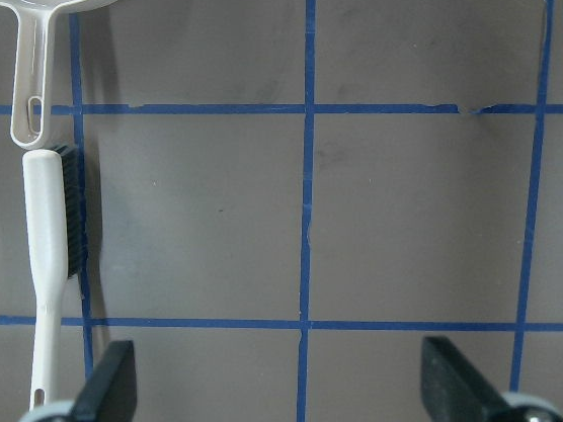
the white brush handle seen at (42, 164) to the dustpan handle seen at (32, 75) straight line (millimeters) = 88
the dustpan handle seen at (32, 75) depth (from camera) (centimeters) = 46
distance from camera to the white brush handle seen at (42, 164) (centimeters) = 45
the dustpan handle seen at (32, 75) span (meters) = 0.13
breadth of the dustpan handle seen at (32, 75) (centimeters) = 4
